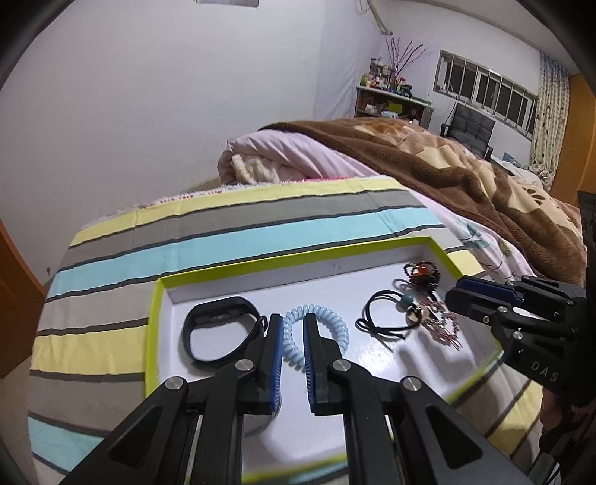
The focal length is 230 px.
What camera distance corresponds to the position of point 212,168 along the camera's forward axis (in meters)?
1.19

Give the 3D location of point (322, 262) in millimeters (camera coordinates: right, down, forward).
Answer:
(24, 1, 205)

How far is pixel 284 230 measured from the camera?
0.27 metres

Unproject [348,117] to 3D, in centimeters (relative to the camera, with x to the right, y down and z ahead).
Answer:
(52.8, -142.4, 192.1)

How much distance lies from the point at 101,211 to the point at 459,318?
1.28 metres

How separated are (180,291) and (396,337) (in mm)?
188

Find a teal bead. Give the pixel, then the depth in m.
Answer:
[406, 300], 0.192 m

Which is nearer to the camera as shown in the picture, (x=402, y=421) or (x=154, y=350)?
(x=402, y=421)

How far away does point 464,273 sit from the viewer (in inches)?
8.97

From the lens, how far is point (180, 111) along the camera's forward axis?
0.84 meters

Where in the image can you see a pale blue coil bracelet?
[335, 325]

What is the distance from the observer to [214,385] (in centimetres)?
6.1

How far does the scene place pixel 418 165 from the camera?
54.0 centimetres

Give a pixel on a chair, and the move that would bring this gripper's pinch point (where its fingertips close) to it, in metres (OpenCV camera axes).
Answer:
[469,127], offset (1.674, -1.313, 1.301)

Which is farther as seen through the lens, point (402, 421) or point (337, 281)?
point (337, 281)

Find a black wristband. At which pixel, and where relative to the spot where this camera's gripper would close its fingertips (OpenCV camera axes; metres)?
(218, 332), offset (-0.061, 0.022, 0.039)

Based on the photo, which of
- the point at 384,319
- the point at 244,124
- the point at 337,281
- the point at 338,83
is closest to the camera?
the point at 384,319

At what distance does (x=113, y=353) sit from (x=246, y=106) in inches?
54.45

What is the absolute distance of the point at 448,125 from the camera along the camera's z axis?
1.62 m

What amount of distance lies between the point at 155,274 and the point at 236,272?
3.92 inches

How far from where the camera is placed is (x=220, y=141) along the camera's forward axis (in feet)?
3.68
